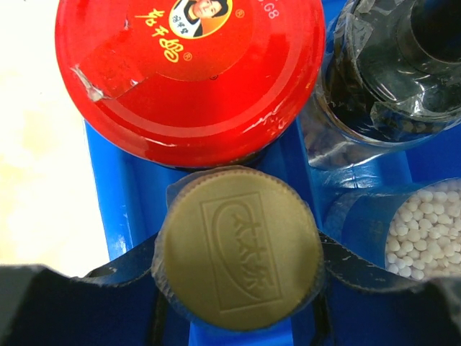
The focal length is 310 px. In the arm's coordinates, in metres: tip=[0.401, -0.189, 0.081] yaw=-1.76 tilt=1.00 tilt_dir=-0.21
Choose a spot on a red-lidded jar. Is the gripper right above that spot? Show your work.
Red-lidded jar: pixel (190, 97)
Where the gripper would land: (241, 213)
Gap right in the picture: about -0.014 m
Gap up in the picture: about 0.026 m
Picture right, in the arm's axes = (cos(yaw), sin(yaw)) = (cos(-1.76), sin(-1.76)) = (-0.188, -0.982)
Picture up, in the arm's axes = (-sin(yaw), cos(yaw)) = (0.982, -0.188)
Move = gap right * picture right + gap up * picture up = -0.014 * (-0.188, -0.982) + 0.026 * (0.982, -0.188) = (0.028, 0.009) m
Target = tip + move = (0.401, -0.189) + (0.028, 0.009) = (0.429, -0.180) m
Length of the move = sqrt(0.028^2 + 0.009^2) = 0.029 m
Lined up (within 0.02 m)? 0.029 >= 0.02, so no
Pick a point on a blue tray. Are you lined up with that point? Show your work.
Blue tray: pixel (133, 180)
Where the gripper would land: (241, 213)
Gap right in the picture: about -0.045 m
Gap up in the picture: about 0.014 m
Picture right, in the arm's axes = (cos(yaw), sin(yaw)) = (cos(-1.76), sin(-1.76)) = (-0.188, -0.982)
Picture up, in the arm's axes = (-sin(yaw), cos(yaw)) = (0.982, -0.188)
Move = gap right * picture right + gap up * picture up = -0.045 * (-0.188, -0.982) + 0.014 * (0.982, -0.188) = (0.022, 0.042) m
Target = tip + move = (0.401, -0.189) + (0.022, 0.042) = (0.423, -0.147) m
Length of the move = sqrt(0.022^2 + 0.042^2) = 0.047 m
Lined up (within 0.02 m)? 0.047 >= 0.02, so no
